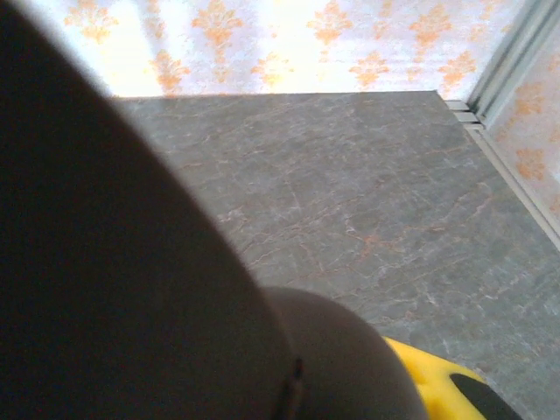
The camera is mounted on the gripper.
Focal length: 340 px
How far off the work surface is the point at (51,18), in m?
It's 0.100 m up.
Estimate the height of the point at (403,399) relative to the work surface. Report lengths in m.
It's 0.243 m up.
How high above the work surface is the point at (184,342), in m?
Its height is 0.259 m.
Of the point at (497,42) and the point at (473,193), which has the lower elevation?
The point at (473,193) is lower.
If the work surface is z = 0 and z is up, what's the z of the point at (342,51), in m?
Its height is 0.063 m.
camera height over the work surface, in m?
The camera is at 0.289 m.
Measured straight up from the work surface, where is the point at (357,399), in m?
It's 0.246 m up.
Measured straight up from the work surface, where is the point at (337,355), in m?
It's 0.245 m up.
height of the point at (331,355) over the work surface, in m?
Its height is 0.246 m.
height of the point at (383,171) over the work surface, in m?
Its height is 0.000 m.
